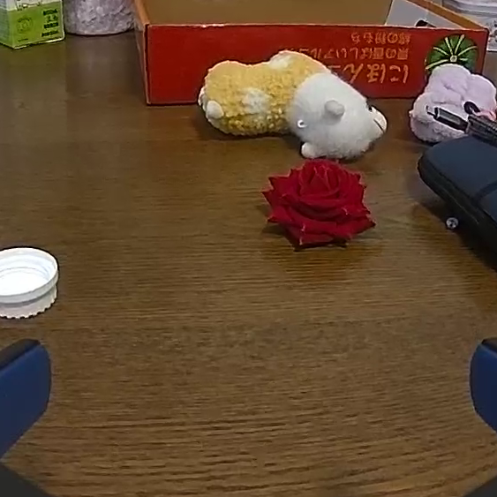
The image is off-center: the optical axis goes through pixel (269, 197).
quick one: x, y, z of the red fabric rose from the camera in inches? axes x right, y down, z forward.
[1.2, 0.4, 14.1]

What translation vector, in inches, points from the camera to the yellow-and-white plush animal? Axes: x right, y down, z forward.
[0.8, -2.6, 19.2]

